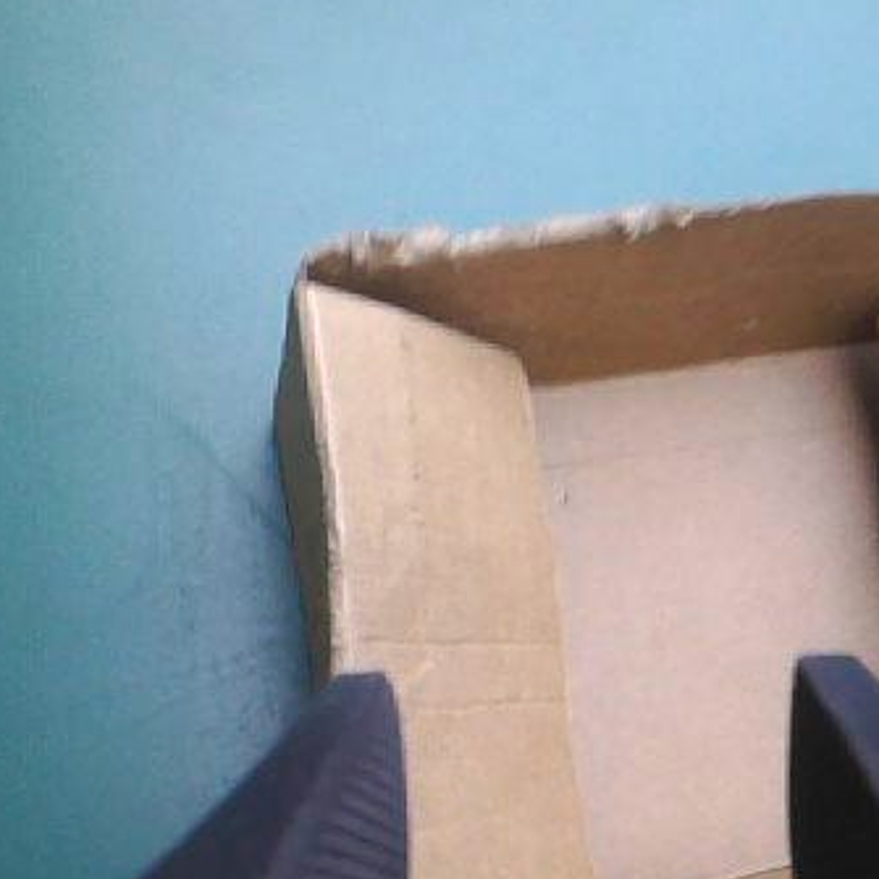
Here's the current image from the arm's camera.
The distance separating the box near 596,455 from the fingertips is 351 millimetres.
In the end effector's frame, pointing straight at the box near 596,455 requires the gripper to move down.
